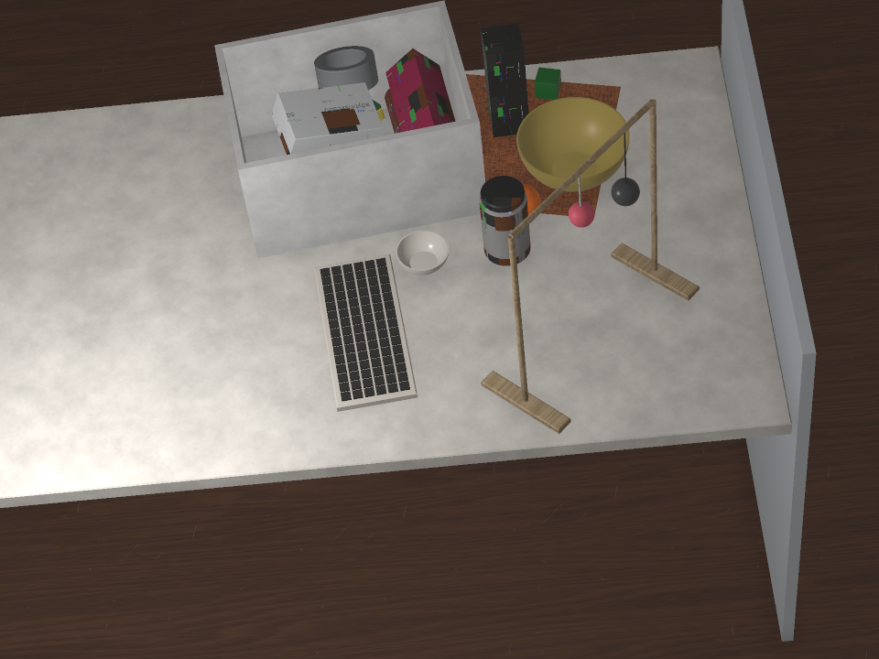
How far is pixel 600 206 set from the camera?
3779 mm

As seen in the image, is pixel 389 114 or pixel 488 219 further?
pixel 389 114

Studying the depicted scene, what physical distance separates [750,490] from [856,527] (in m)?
0.21

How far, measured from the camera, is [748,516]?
13.533 ft

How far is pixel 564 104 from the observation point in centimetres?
384.1

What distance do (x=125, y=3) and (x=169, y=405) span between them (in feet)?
5.97

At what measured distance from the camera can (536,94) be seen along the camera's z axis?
3.94m

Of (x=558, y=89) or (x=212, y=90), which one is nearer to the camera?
(x=558, y=89)

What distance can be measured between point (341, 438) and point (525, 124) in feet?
2.21

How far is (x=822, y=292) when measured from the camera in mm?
4445

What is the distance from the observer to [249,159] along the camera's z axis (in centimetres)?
391.1

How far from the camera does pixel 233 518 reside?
166.05 inches

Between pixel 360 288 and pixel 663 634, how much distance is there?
86.5 centimetres

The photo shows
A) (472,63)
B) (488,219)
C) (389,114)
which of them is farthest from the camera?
(472,63)

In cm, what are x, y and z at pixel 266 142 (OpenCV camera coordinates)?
(-30.5, -33.1, 393.4)

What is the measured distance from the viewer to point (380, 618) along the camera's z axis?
405.2 cm

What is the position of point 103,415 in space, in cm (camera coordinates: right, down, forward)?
(-54.1, 13.9, 358.4)
